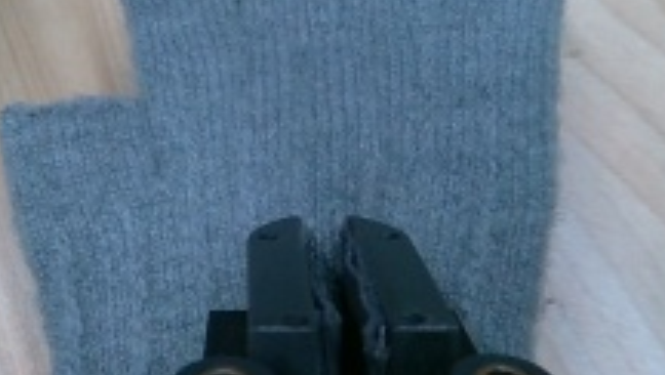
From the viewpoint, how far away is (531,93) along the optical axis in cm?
12.5

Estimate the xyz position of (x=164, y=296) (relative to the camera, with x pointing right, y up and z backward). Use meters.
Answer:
(-0.029, -0.019, -0.113)

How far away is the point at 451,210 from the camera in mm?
123

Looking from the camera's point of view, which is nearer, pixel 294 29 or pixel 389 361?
pixel 389 361

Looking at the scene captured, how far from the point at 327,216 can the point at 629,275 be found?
0.233ft

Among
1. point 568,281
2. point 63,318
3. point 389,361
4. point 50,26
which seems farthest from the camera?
point 50,26

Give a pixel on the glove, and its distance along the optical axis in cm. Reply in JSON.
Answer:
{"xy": [309, 121], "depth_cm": 12.4}

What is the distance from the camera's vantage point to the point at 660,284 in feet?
0.484

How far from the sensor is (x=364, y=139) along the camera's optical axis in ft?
0.405

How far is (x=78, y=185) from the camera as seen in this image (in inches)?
4.57

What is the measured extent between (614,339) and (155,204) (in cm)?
9.8

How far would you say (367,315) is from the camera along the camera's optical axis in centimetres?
8.0

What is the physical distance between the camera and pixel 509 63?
0.125 meters

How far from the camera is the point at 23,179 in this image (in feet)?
0.381

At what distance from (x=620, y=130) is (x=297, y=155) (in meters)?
0.082

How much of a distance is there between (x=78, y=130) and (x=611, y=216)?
114 millimetres

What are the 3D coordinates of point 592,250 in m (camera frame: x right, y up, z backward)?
(0.056, -0.014, -0.150)

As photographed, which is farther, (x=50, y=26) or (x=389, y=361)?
(x=50, y=26)
